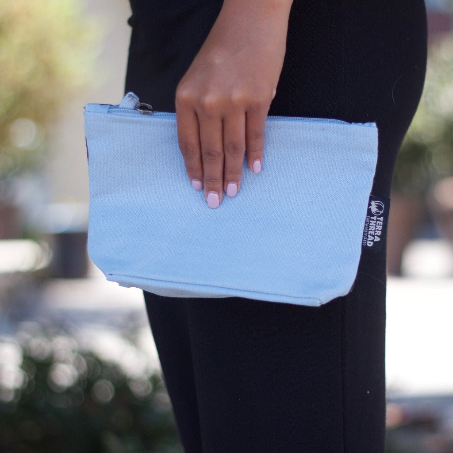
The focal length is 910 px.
| the black fabric label tag width | 0.017 meters |
| bigger in real life the zipper or the black fabric label tag | The zipper |
| the light blue canvas pouch length estimate | 0.206 meters |
| measured depth of the zipper | 0.701 meters |
